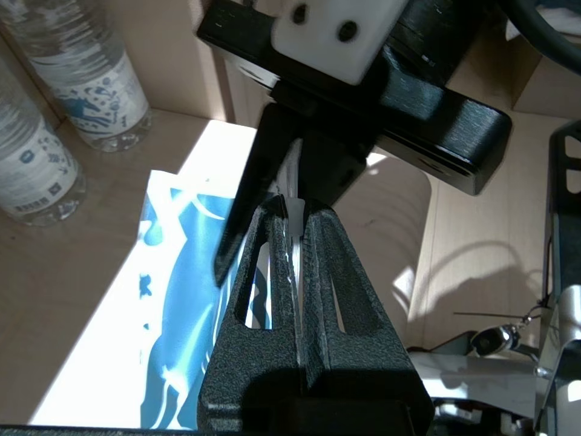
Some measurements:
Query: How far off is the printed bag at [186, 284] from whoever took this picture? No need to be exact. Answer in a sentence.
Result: Its depth is about 28 cm.
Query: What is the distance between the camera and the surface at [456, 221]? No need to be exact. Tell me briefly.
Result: Roughly 104 cm.
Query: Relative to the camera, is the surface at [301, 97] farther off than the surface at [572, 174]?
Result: no
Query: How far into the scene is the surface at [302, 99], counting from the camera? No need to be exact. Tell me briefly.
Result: 16 cm or so.
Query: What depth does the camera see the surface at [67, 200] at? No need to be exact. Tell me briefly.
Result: Estimated at 31 cm.
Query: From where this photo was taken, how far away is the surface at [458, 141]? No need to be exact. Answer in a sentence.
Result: The surface at [458, 141] sits about 14 cm away.
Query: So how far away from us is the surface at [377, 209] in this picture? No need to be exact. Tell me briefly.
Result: Roughly 31 cm from the viewpoint.
